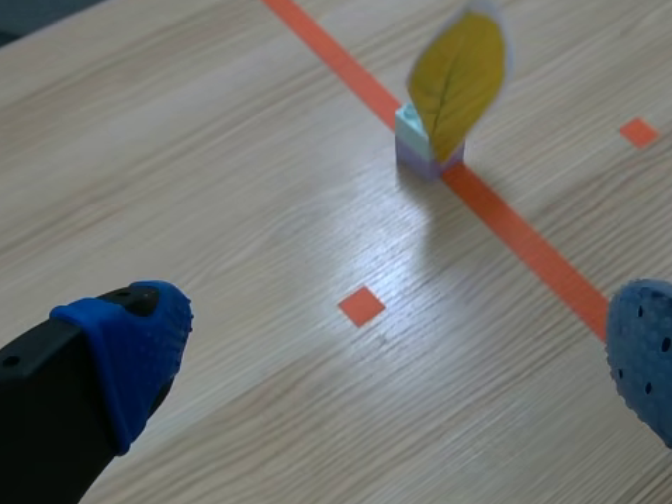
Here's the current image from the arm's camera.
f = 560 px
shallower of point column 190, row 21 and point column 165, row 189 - Point column 165, row 189
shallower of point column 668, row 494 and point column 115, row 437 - Point column 115, row 437
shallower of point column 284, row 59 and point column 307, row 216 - Point column 307, row 216
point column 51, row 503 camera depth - 79 mm
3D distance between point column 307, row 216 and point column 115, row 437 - 268 mm
